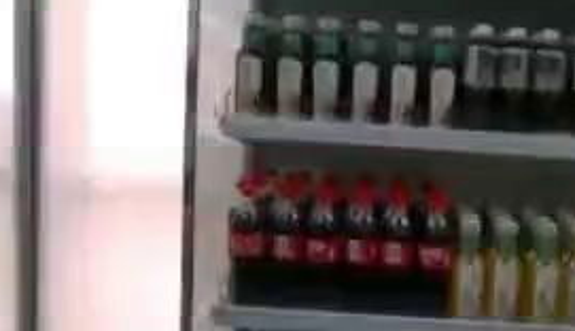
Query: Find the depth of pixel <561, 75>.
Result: 130 cm
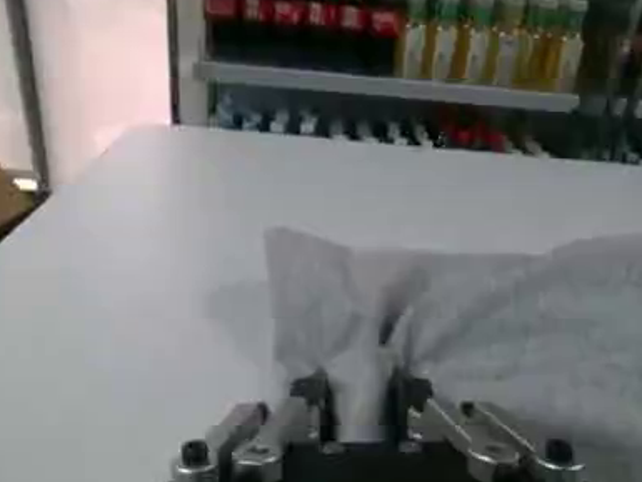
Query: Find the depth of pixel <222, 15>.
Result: 122 cm
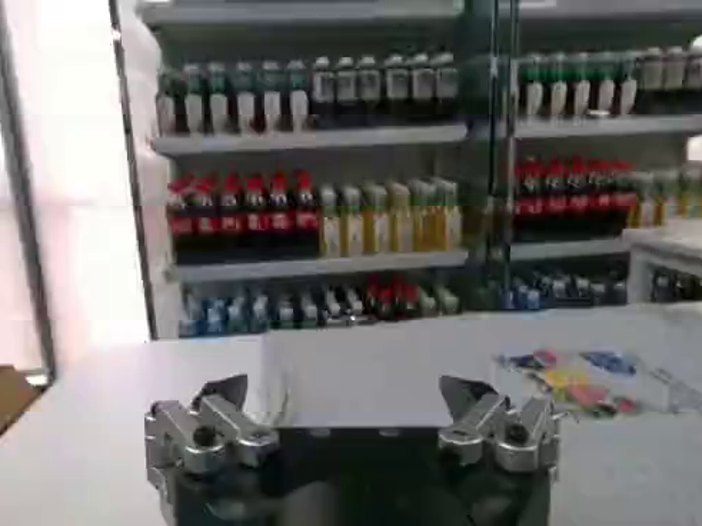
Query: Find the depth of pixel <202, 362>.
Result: 54 cm
